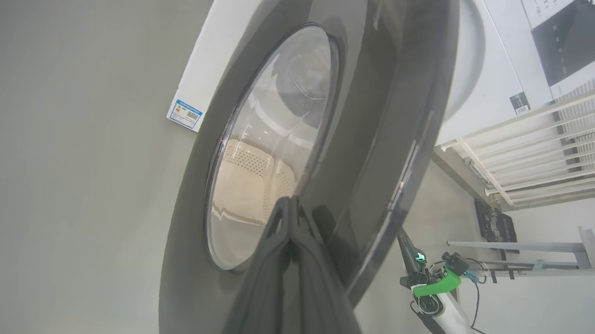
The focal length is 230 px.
Q: Estimate how far from the lens the spot at (228,39) is. Report lengths in millimetres. Roughly is fine. Leave out the unit.
A: 374
Q: Next, the distance between the spot at (228,39) and the spot at (165,209). Report lengths in millimetres. Roughly is fine. Leave out the unit.
A: 435
Q: In this picture, how far from the camera is the spot at (163,224), in millimetres? Roughly is fine. Leave out the unit.
A: 551
Q: Could you estimate how far the spot at (155,261) is from the camera, in millimetres? Roughly is fine. Leave out the unit.
A: 516
Q: If I'm looking through this camera, how far away is the spot at (167,206), in millimetres? Roughly is fine. Leave out the unit.
A: 567
